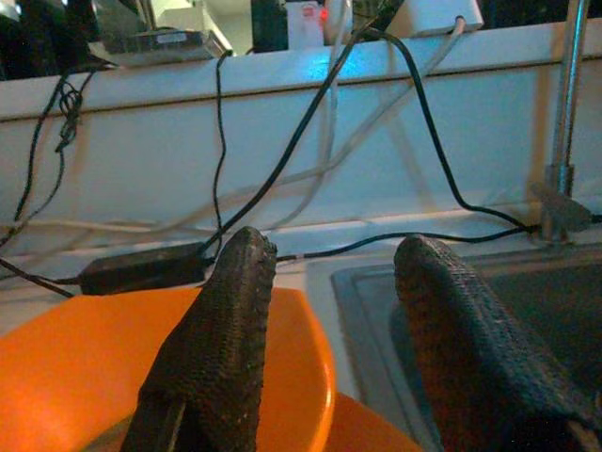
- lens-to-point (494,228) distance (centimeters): 46
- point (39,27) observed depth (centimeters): 45
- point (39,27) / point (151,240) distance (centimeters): 28
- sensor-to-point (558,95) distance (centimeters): 40
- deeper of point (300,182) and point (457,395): point (300,182)
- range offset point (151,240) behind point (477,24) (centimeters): 8
